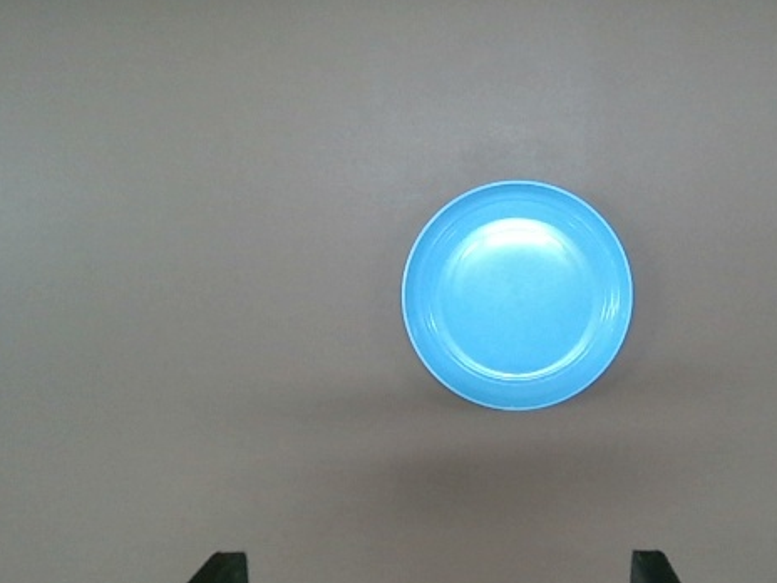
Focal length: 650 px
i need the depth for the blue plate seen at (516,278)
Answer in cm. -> 57.3cm
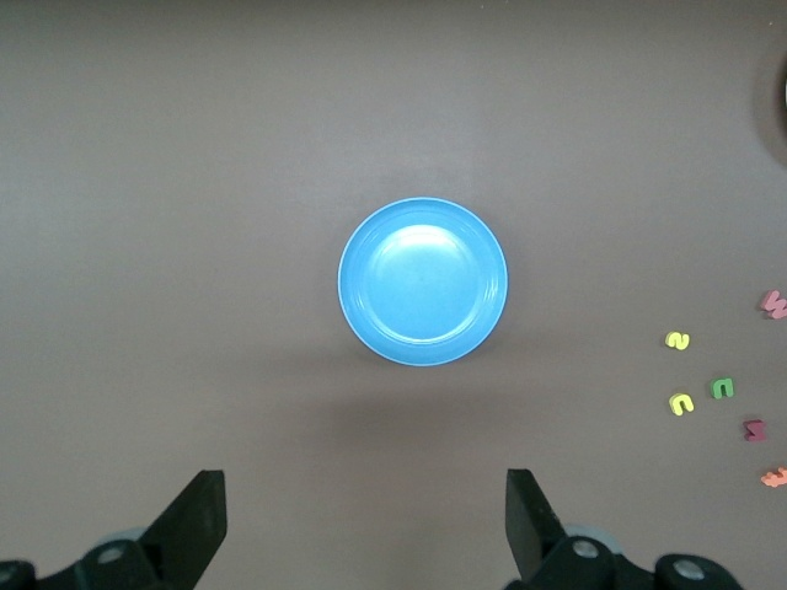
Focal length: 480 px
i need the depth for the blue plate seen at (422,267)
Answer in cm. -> 57.2cm
